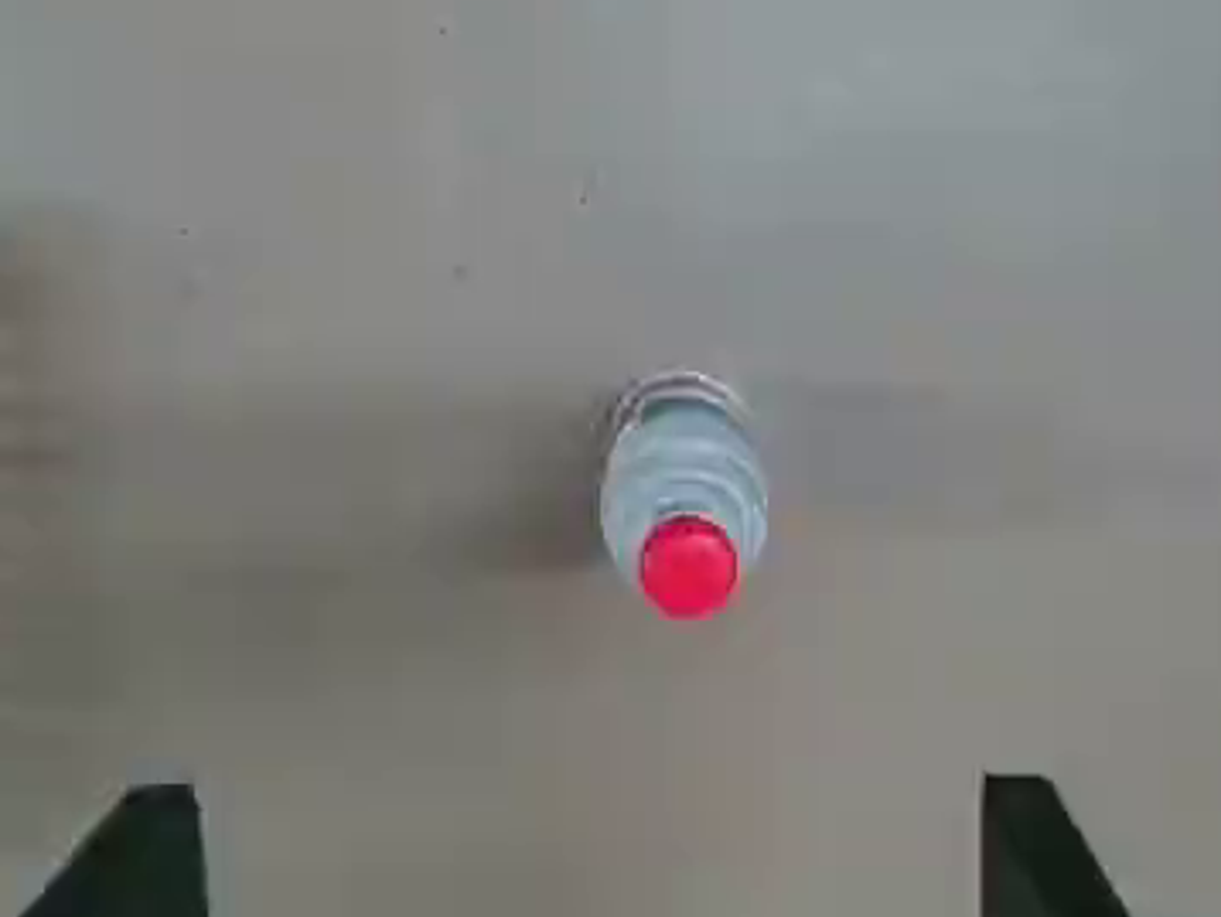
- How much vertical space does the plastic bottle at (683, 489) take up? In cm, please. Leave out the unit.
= 22.4
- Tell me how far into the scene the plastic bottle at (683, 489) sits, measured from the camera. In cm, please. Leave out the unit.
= 45.5
